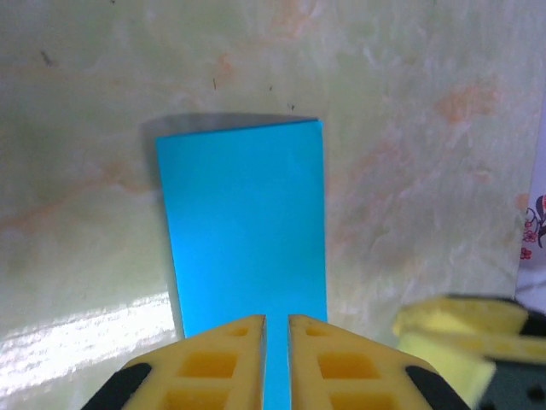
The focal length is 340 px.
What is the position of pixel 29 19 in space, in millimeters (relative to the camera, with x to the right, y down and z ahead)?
(-74, -56, 100)

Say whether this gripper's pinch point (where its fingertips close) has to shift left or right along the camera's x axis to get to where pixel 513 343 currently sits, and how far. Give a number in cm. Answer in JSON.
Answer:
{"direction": "right", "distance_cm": 10.0}

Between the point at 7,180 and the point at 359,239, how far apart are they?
194 millimetres

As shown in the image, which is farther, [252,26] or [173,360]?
[252,26]

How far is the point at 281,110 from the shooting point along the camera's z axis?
0.557 feet

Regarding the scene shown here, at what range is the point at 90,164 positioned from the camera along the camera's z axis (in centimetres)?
11.7

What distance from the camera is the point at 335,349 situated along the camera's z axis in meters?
0.071

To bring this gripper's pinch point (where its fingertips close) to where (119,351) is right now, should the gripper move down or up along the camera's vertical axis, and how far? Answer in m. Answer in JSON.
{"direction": "down", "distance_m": 0.029}

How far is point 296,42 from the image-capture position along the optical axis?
17.0 centimetres

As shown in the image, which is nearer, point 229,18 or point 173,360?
point 173,360

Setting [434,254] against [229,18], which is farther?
[434,254]

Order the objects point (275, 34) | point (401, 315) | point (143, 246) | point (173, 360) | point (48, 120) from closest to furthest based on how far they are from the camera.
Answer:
point (173, 360), point (48, 120), point (143, 246), point (275, 34), point (401, 315)

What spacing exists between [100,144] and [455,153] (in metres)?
0.310

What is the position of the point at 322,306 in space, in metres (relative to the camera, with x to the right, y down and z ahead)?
(0.032, 0.065, 0.214)

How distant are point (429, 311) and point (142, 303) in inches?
5.69

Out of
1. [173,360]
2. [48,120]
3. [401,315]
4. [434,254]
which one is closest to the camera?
[173,360]

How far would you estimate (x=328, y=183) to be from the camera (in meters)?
0.201

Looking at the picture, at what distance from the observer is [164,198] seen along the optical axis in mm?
136

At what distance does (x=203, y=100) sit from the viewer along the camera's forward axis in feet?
0.463

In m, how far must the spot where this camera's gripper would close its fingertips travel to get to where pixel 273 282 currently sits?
0.088

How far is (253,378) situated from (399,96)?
0.229 metres

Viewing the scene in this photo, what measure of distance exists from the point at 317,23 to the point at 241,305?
6.01 inches

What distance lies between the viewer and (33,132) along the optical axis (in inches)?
4.14

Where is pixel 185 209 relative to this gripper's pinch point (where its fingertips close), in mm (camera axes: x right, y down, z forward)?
(-38, -28, 47)

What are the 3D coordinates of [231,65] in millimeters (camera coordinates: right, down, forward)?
(-18, -61, 147)

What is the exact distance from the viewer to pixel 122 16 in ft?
0.383

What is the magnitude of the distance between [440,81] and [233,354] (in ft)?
0.943
